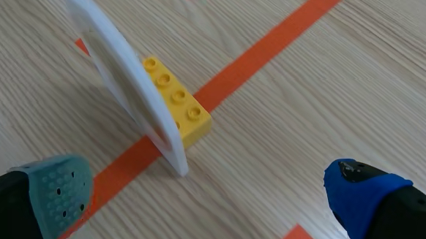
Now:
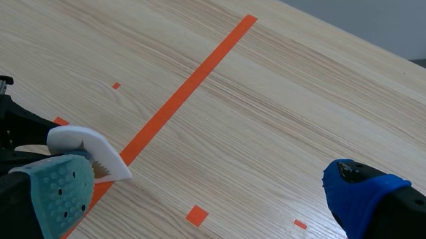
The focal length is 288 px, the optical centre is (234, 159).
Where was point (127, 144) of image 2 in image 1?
[194, 92]
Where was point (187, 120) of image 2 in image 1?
[300, 69]
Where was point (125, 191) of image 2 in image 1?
[178, 173]
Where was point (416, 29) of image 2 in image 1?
out of view
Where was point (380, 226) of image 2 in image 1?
on the gripper
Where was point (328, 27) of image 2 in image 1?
out of view
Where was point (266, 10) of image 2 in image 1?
out of view
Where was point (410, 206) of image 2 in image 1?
on the gripper
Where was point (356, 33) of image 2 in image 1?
out of view
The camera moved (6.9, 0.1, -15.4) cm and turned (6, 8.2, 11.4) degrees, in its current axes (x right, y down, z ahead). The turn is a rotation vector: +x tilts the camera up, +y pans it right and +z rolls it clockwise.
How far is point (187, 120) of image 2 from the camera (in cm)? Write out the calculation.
Match in image 1: (300, 69)
Lens distortion: small
Without the rotation = (300, 69) rotated by (-6, -8.2, -11.4) degrees = (242, 96)
Parallax in x = 242 - 187 = 55 px
Pixels from centre = 242 - 234 = 8 px
Depth = (focal length * move right - pixels from centre * move ahead) / parallax = (288 * 6.9 - 8 * (-15.4)) / 55 = (1987.2 - (-123.2)) / 55 = 2110.4 / 55 = 38.4 cm
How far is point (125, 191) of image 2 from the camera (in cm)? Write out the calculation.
Match in image 1: (178, 173)
Lens distortion: small
Without the rotation = (178, 173) rotated by (-6, -8.2, -11.4) degrees = (140, 220)
Parallax in y = 220 - 191 = 29 px
Pixels from centre = 220 - 159 = 61 px
Depth = (focal length * move down - pixels from centre * move ahead) / parallax = (288 * 0.1 - 61 * (-15.4)) / 29 = (28.8 - (-939.4)) / 29 = 968.2 / 29 = 33.4 cm
